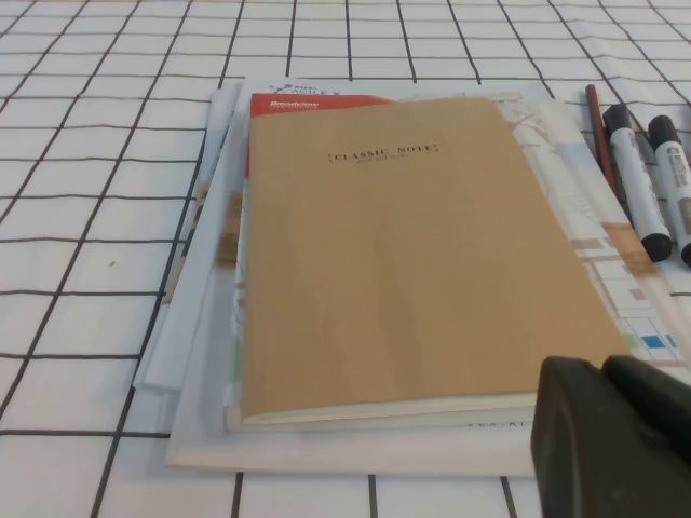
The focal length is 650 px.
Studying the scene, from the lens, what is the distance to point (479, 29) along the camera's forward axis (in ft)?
1.868

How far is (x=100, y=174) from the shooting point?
39.3 centimetres

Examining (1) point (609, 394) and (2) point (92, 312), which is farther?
(2) point (92, 312)

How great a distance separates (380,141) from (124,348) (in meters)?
0.169

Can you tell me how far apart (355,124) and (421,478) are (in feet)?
0.670

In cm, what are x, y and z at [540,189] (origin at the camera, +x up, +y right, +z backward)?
(3.8, 9.8, -31.8)

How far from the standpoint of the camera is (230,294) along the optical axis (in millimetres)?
291

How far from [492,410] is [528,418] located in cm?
1.9

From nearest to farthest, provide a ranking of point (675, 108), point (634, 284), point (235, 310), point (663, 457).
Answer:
point (663, 457), point (235, 310), point (634, 284), point (675, 108)

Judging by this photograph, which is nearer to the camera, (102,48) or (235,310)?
(235,310)

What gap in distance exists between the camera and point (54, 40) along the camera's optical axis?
54.8 cm

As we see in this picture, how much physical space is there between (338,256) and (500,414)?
94 mm

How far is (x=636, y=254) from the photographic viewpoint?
32.8 cm

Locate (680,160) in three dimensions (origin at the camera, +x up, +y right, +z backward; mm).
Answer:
(62, 198, -381)

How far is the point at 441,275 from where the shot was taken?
27.2 centimetres

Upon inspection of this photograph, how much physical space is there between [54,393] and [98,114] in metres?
0.243

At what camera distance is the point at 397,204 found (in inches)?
12.22

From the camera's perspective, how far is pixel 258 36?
0.556 metres

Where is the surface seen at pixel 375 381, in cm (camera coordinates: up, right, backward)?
(-4.0, 1.3, -23.1)

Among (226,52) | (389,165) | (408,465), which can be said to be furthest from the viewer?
(226,52)

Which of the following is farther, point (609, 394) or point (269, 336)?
point (269, 336)

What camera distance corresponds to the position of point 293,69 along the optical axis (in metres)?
0.508

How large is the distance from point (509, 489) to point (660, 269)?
0.161 m
